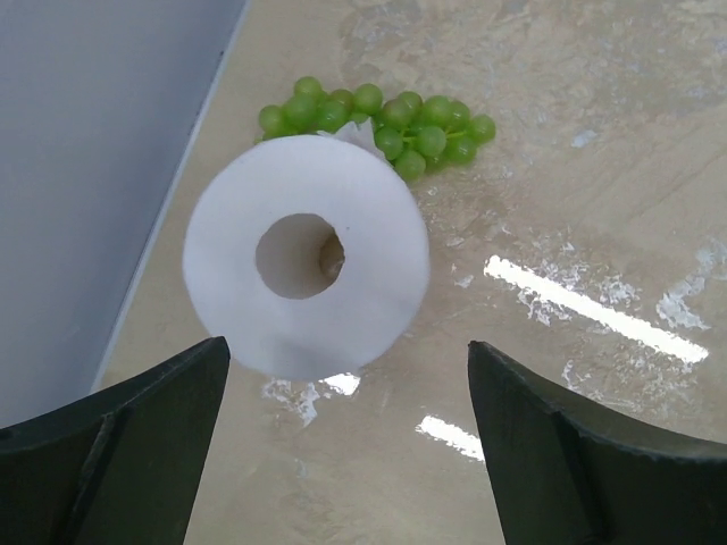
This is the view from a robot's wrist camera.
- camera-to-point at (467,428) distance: 11.7 inches
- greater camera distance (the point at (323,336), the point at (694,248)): the point at (694,248)
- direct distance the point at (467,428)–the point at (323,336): 6.1 inches
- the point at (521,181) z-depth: 11.3 inches
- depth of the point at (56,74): 9.4 inches
